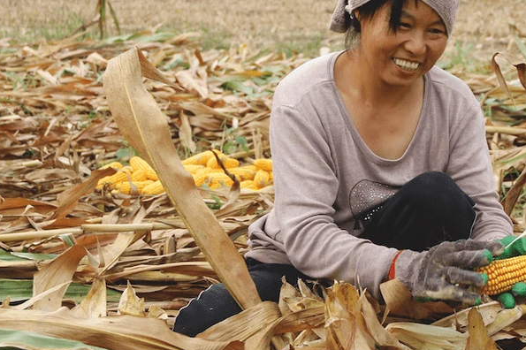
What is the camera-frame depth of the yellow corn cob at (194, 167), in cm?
309.6
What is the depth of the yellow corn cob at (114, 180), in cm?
302.9
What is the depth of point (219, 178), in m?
3.05
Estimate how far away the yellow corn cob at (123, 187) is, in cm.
298.2
